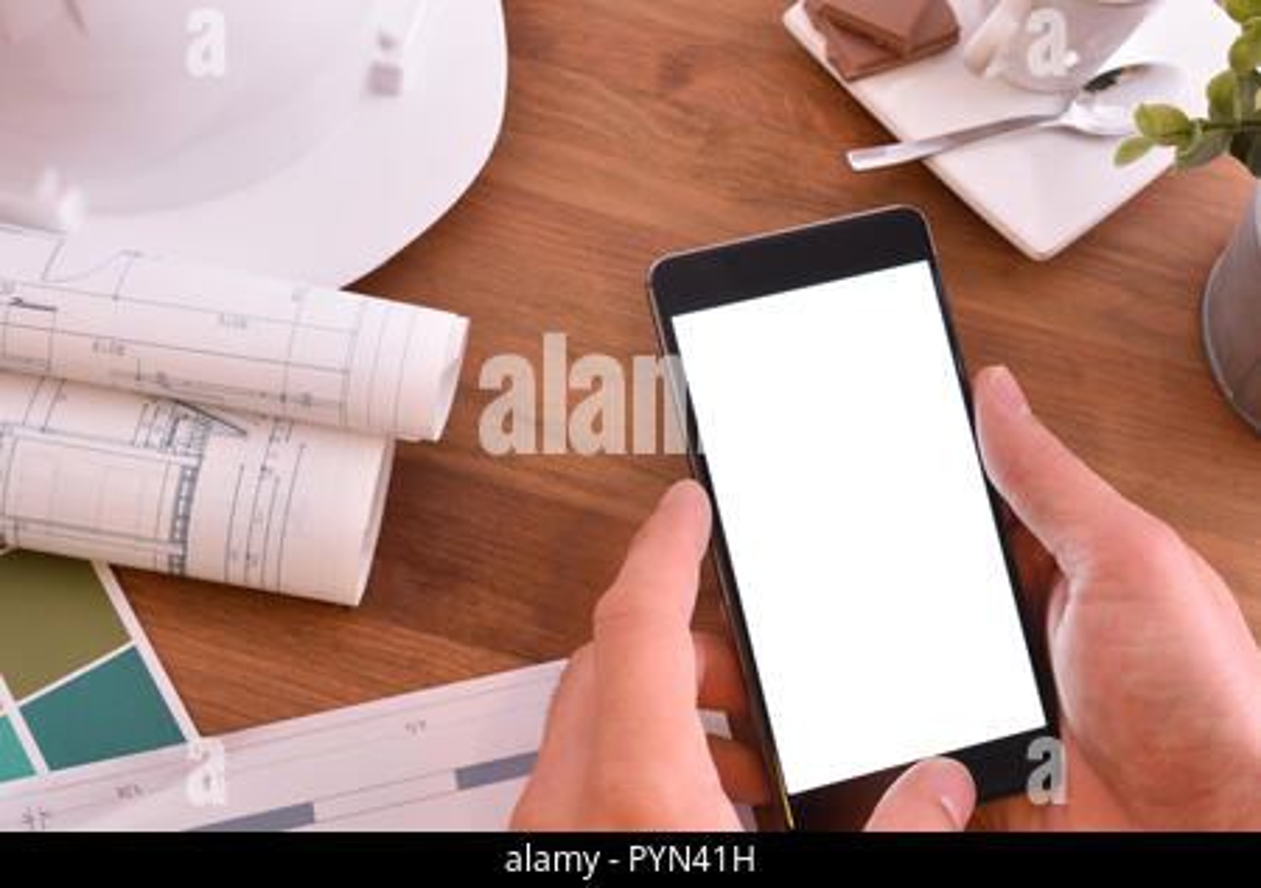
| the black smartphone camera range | 19.1 inches |
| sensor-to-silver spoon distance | 20.0 inches |
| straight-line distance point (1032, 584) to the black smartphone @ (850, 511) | 2.4 inches |
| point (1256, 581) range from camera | 19.7 inches |
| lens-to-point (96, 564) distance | 18.9 inches |
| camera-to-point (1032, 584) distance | 19.7 inches |
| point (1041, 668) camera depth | 19.2 inches |
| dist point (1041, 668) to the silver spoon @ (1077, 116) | 6.4 inches |
